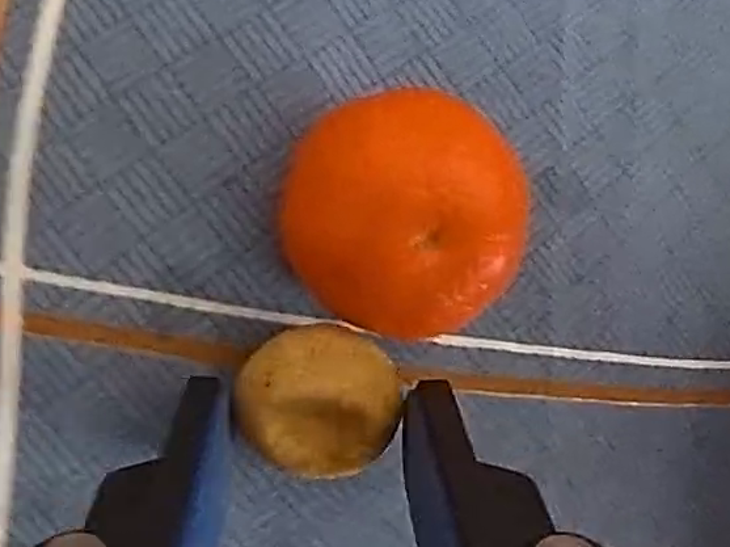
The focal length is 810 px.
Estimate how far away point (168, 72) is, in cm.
13.4
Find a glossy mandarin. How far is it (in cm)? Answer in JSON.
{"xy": [404, 213], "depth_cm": 11.3}
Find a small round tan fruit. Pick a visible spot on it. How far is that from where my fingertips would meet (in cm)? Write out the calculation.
Where the fingertips would meet: at (305, 396), depth ≈ 13.1 cm
Small round tan fruit: at (319, 402), depth ≈ 11.7 cm
Ahead = object depth - fingertip depth = 11.7 - 13.1 = -1.4 cm
Right of the fingertips ≈ 0.2 cm
Down from the fingertips ≈ -0.3 cm
Straight-line distance = √(ahead² + right² + down²) = √((-1.4)² + 0.2² + (-0.3)²) = 1.4 cm
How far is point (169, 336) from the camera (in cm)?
12.7
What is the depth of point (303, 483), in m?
0.13
